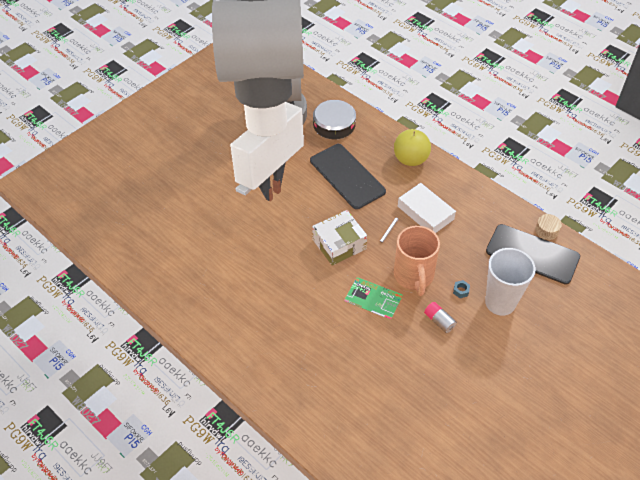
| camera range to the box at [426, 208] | 4.7 feet |
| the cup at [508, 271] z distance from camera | 4.3 feet |
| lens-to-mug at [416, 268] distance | 4.2 feet |
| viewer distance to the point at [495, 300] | 4.2 feet |
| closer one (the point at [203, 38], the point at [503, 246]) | The point at [503, 246] |
